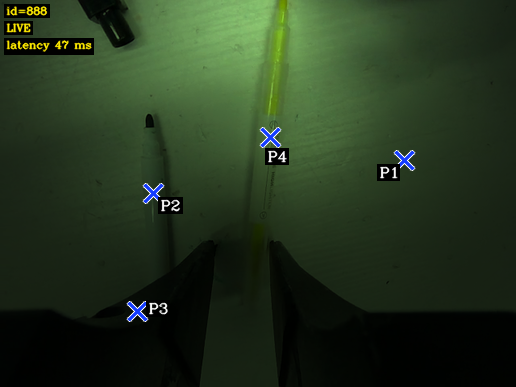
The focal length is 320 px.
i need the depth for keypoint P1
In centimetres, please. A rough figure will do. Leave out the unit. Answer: 15
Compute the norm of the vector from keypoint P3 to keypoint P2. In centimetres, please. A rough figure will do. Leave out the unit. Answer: 7
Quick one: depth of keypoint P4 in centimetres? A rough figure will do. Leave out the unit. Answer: 14
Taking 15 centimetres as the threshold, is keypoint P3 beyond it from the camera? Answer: No.
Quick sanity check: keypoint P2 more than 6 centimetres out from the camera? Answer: Yes.
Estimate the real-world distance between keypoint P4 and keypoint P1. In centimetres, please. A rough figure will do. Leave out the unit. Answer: 7
